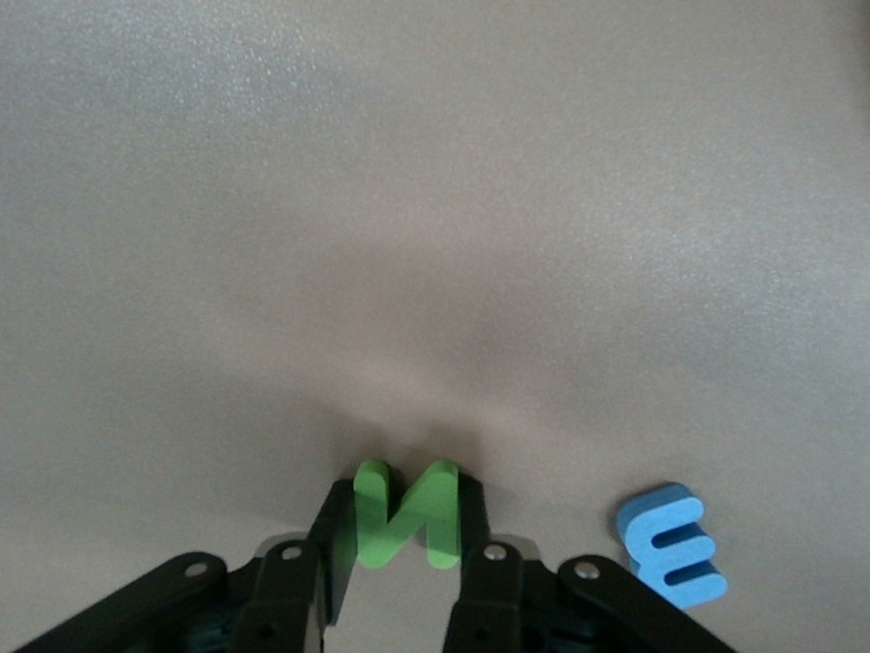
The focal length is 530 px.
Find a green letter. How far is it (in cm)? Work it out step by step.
Pixel: (430, 504)
Endpoints: (356, 513), (457, 513)
Apparent size = 457 - 356 = 101 px
Actual size: about 2.8 cm
Distance from the camera = focal length * actual size / apparent size = 530 * 2.8 / 101 = 14.7 cm
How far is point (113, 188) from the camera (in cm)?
13.5
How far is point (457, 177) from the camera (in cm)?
13.4
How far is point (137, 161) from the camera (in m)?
0.13
